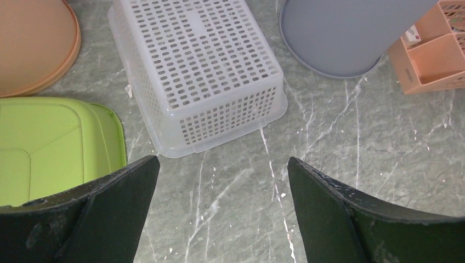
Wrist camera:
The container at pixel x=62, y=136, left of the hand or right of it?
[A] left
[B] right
A
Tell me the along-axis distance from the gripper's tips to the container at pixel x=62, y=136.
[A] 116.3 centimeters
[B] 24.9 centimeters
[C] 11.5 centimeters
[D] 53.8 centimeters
C
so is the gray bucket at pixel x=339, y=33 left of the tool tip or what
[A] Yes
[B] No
B
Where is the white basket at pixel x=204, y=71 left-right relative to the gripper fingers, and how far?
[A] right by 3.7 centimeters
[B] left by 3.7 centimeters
B
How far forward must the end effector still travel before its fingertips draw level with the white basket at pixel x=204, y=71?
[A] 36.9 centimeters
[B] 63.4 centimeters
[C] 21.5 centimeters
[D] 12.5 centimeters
C
